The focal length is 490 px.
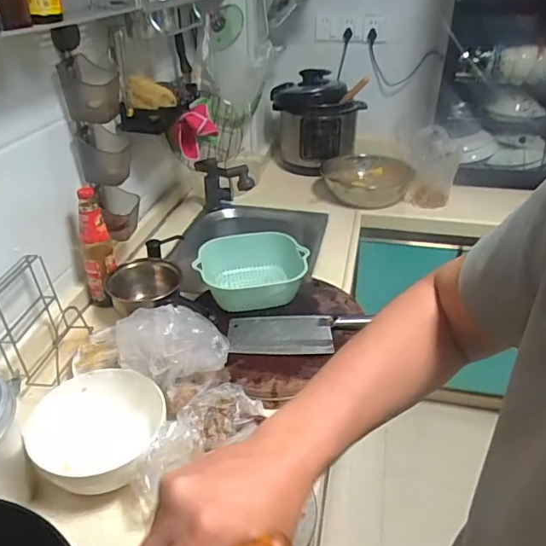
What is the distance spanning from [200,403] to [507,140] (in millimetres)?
1473

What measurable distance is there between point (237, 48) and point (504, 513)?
1.510 m

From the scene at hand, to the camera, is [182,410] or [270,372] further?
[270,372]

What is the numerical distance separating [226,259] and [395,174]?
0.744 meters

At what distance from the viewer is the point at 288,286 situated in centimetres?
101.1

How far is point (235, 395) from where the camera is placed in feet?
2.711

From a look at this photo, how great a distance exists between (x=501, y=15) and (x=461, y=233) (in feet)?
2.228

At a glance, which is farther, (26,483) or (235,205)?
(235,205)

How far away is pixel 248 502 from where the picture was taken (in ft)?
0.931

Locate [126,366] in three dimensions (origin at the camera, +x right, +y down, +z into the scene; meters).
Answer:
(-0.246, 0.157, 0.820)

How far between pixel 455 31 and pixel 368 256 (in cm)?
73.3

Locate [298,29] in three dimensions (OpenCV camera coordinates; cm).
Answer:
(9.0, -88.2, 178.0)

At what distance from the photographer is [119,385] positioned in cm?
81.8

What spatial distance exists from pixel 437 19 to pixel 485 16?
50.2 centimetres

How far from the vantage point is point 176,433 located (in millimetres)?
693

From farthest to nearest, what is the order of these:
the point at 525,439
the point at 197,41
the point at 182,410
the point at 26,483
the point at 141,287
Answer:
the point at 197,41 → the point at 141,287 → the point at 182,410 → the point at 26,483 → the point at 525,439

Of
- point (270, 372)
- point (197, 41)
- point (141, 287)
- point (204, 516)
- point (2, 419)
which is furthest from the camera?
point (197, 41)

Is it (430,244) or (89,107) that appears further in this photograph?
(430,244)

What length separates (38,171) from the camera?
0.978 metres

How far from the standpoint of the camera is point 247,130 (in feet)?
5.708

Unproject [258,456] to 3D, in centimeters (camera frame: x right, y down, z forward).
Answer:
(-1.0, 11.9, 31.9)

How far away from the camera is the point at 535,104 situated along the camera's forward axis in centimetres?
166.8

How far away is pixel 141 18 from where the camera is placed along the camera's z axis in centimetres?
106.9
